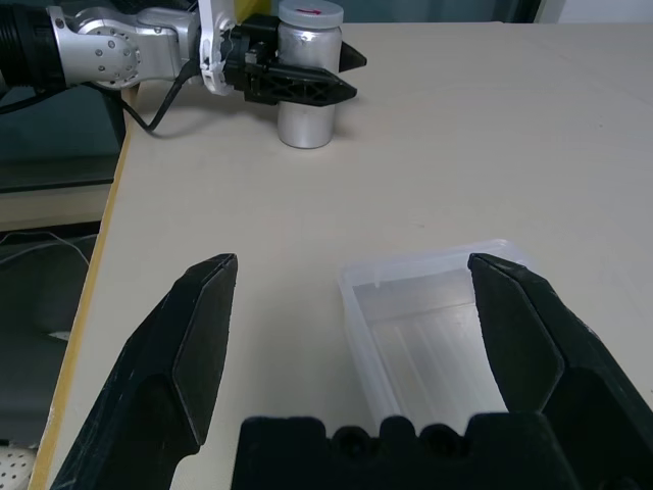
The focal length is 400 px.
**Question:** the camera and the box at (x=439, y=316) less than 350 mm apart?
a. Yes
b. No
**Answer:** a

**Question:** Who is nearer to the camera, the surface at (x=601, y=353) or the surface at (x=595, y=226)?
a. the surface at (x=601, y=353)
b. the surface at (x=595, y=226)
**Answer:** a

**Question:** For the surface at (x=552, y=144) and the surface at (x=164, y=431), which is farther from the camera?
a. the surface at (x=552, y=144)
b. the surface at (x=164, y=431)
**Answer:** a

